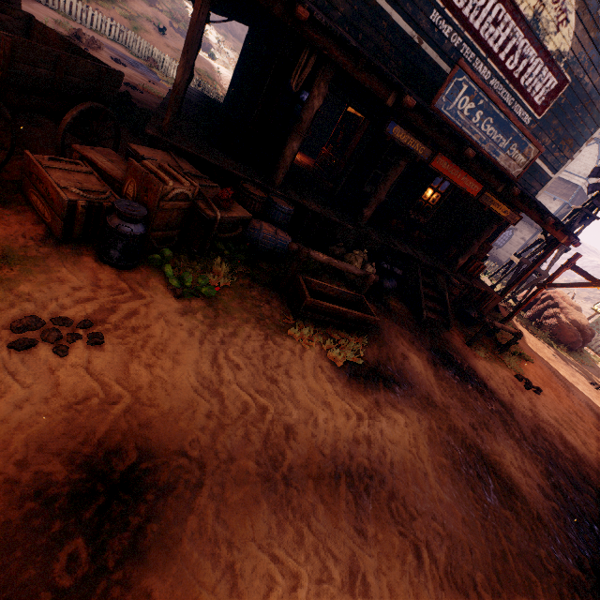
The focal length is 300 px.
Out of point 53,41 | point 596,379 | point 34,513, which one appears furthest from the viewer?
point 596,379

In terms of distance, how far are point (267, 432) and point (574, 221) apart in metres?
17.7

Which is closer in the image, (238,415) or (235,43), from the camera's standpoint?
(238,415)

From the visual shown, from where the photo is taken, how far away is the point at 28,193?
3785 millimetres

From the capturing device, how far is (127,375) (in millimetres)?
2777

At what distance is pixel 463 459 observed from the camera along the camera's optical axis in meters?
4.29

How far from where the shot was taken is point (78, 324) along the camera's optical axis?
113 inches

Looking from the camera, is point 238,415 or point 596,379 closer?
point 238,415

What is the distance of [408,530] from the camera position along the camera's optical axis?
2998mm

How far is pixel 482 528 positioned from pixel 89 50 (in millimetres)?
19877

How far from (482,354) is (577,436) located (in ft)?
8.59

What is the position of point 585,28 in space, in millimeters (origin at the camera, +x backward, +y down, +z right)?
(-7684, -6951, 7311)

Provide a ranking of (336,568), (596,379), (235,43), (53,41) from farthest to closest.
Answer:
(235,43) > (596,379) > (53,41) > (336,568)

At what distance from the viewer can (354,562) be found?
252 cm

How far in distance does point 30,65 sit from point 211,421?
15.3 ft

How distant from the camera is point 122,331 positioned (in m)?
3.08

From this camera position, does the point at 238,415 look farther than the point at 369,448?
No

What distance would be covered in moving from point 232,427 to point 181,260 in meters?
2.52

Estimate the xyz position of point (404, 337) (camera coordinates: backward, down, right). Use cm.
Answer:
(-653, 81, 228)

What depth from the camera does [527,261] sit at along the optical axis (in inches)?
571

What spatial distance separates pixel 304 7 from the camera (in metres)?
4.44

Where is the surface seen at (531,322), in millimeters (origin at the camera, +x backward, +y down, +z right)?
(-15508, 1187, 11946)

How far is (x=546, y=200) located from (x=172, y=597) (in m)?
37.9
